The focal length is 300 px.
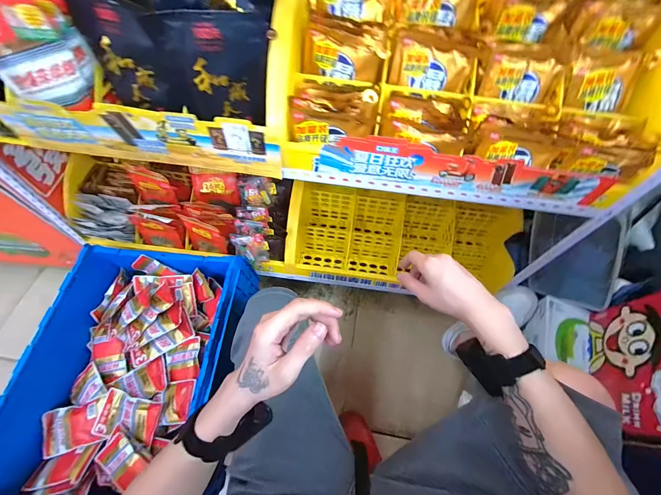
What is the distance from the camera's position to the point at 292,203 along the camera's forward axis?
844mm

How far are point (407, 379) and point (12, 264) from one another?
4.755ft

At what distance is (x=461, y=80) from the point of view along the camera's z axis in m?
0.52

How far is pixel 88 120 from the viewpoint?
504 mm

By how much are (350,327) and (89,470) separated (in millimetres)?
786

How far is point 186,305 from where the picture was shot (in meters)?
0.83

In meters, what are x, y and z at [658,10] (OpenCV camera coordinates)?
(0.554, -0.400, 0.484)

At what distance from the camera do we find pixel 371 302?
45.54 inches

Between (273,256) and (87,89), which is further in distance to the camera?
(273,256)

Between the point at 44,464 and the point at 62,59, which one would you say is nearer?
the point at 62,59

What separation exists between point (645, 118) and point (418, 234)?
23.53 inches

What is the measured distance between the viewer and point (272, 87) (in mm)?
465

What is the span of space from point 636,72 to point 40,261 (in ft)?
5.64

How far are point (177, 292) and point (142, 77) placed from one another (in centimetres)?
54.3

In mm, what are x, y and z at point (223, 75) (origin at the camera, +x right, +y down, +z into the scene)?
(-165, -268, 460)

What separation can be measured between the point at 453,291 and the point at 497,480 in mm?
243

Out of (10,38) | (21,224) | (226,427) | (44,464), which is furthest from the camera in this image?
(21,224)

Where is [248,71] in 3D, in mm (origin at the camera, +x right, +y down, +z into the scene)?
(-132, -286, 480)

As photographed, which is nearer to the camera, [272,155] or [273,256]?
[272,155]

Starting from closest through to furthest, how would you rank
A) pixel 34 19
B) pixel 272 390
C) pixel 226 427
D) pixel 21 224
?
pixel 272 390 → pixel 226 427 → pixel 34 19 → pixel 21 224

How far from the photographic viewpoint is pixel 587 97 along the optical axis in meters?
0.51

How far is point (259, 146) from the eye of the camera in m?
0.52

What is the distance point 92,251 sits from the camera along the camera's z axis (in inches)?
31.33
